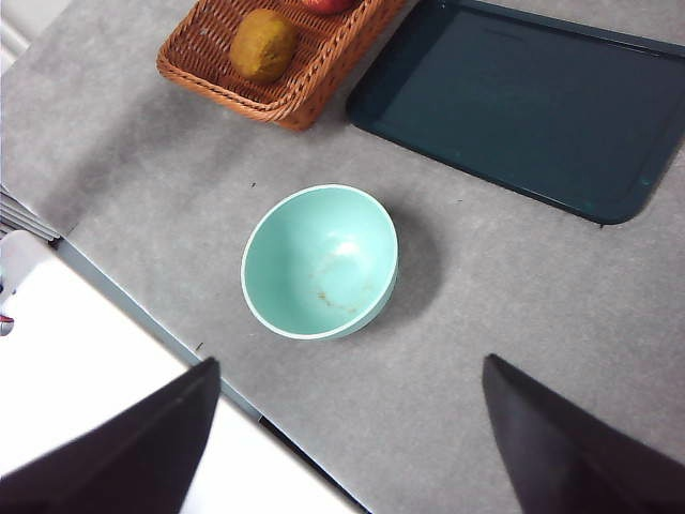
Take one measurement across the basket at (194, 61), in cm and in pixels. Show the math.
Actual size ≈ 19.4 cm
Opposite edges: (157, 64), (353, 64)
Apparent size = 353 − 157 = 196 px
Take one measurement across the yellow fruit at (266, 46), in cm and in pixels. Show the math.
Actual size ≈ 5.8 cm
Opposite edges: (236, 35), (293, 57)
Apparent size = √((293 − 236)² + (57 − 35)²) = 61 px
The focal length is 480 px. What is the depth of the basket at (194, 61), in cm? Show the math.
Depth = focal length × actual size / apparent size = 480 × 19.4 / 196 = 47.5 cm
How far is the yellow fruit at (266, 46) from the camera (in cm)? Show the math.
Depth = focal length × actual size / apparent size = 480 × 5.8 / 61 = 45.6 cm
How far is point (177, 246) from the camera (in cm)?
46.2
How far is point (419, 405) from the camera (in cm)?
33.8
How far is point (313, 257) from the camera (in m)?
0.410
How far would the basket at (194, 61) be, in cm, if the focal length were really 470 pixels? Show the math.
Depth = focal length × actual size / apparent size = 470 × 19.4 / 196 = 46.5 cm
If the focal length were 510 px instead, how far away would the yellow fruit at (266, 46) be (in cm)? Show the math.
Depth = focal length × actual size / apparent size = 510 × 5.8 / 61 = 48.5 cm
